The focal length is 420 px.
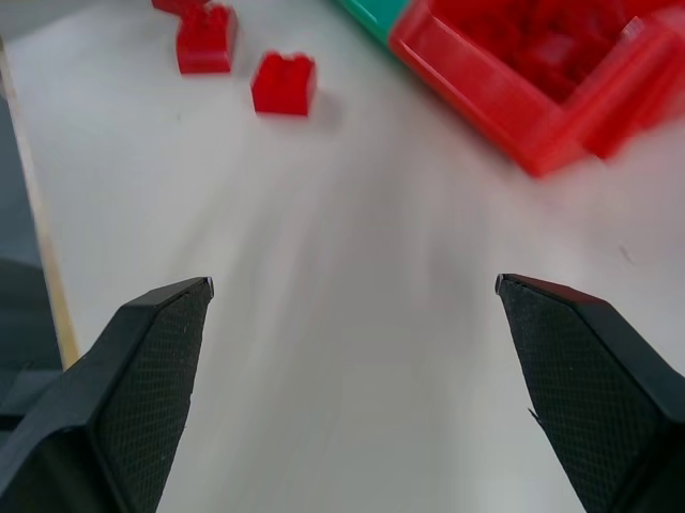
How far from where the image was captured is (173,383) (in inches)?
3.06

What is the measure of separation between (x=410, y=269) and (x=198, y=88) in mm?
190

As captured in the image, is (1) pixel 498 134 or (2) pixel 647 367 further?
(1) pixel 498 134

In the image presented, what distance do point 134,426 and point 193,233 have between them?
0.153 metres

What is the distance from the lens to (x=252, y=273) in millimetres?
191

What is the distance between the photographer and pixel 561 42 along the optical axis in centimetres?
22.8

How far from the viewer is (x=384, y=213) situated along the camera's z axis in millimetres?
208

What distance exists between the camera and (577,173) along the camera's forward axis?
216 mm

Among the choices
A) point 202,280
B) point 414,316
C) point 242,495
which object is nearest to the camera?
point 202,280

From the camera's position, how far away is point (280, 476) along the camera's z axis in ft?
0.453

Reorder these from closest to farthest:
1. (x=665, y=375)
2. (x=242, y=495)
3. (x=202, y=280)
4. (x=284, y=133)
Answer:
(x=665, y=375) → (x=202, y=280) → (x=242, y=495) → (x=284, y=133)

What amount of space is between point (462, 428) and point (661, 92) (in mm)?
162

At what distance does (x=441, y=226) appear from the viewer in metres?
0.202

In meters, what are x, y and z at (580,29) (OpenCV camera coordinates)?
(0.135, -0.126, 0.233)

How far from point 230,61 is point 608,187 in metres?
0.239

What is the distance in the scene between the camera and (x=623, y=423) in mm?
62

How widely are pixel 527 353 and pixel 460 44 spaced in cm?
17.9

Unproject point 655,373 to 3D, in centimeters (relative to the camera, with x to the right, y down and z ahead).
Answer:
(4.7, 1.7, 6.1)

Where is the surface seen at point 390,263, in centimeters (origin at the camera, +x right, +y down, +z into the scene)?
(2.4, 0.4, 19.1)

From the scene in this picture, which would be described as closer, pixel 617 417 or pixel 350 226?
pixel 617 417

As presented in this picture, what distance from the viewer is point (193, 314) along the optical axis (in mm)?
91

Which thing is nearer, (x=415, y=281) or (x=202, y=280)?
(x=202, y=280)

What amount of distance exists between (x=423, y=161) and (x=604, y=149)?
0.276 feet
